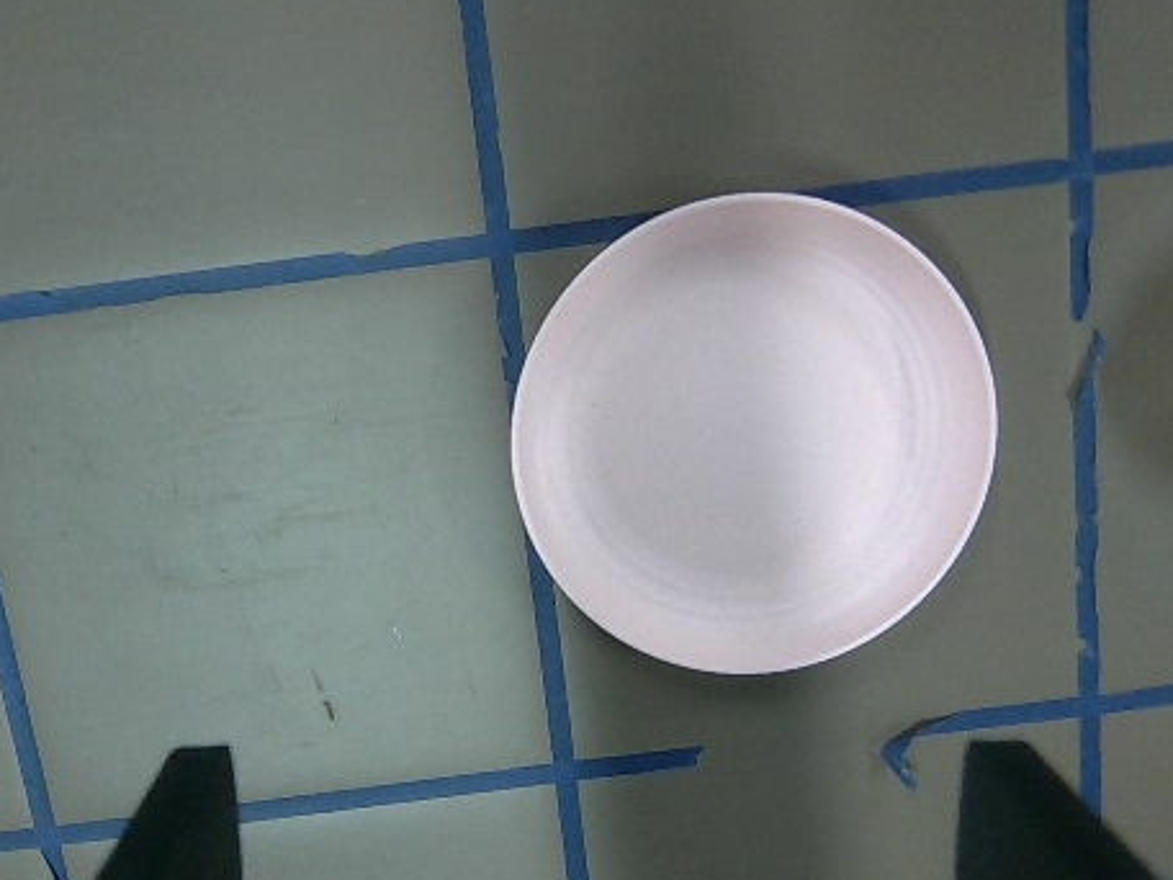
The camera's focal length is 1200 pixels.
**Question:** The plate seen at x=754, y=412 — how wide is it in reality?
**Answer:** About 7.7 inches

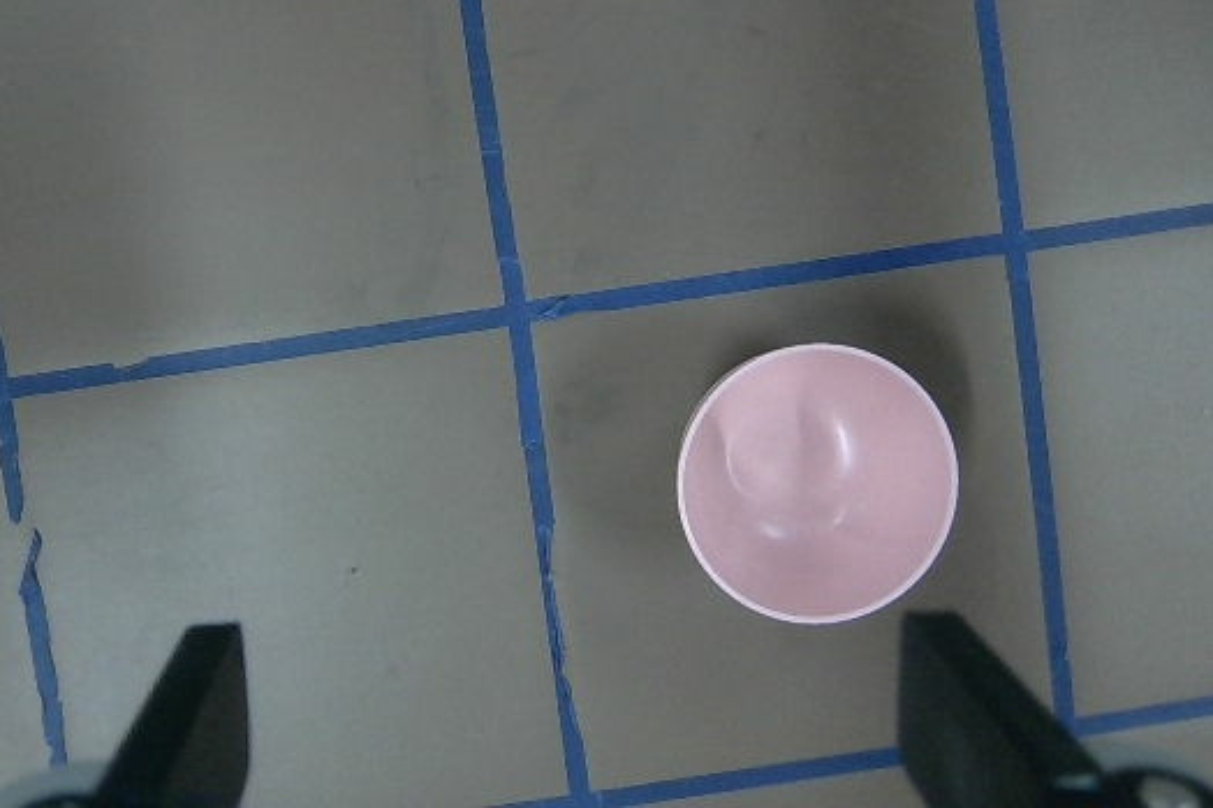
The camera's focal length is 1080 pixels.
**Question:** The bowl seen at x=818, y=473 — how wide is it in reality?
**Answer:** About 4.6 inches

